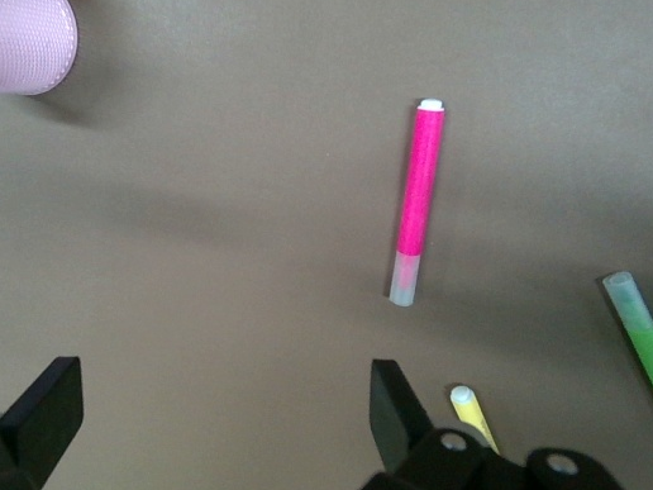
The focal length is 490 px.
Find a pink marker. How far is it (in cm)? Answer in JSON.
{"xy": [428, 125], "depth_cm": 29.0}
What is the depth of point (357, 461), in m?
0.366
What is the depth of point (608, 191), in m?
0.290
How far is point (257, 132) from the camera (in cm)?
32.2
